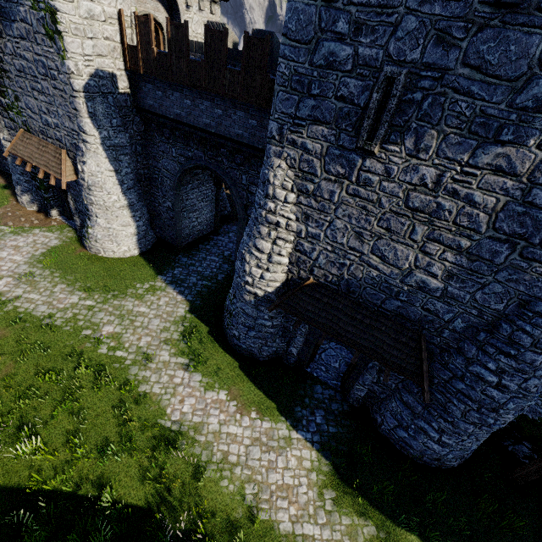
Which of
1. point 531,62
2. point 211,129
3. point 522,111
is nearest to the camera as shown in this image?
point 531,62

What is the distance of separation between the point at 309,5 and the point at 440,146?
4721mm

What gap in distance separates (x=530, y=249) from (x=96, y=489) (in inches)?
561

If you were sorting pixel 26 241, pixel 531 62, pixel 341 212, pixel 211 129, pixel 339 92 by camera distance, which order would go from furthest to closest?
pixel 26 241, pixel 211 129, pixel 341 212, pixel 339 92, pixel 531 62

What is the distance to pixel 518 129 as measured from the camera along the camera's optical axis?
19.0ft

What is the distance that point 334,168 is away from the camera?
8133 millimetres

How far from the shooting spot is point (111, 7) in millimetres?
12031

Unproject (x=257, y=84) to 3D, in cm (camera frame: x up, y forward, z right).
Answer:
(732, 1062, -51)

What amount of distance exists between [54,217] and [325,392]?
21792 millimetres

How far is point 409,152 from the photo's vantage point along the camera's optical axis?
22.9ft

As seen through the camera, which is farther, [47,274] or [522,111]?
[47,274]

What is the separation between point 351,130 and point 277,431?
1099 centimetres

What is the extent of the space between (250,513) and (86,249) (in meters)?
17.0

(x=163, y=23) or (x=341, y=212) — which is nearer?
(x=341, y=212)

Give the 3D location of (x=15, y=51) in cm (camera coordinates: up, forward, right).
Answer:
(1075, 1326, -1249)

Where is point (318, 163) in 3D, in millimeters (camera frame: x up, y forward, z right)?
(3312, 8312, 1442)

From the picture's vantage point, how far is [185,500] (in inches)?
347

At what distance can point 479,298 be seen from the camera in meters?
7.77

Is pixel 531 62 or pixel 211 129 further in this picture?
pixel 211 129

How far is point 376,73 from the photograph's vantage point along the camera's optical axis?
21.6ft

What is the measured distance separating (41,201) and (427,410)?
2646cm

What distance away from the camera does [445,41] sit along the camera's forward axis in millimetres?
5750

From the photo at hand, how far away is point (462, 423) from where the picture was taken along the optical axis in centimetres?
903
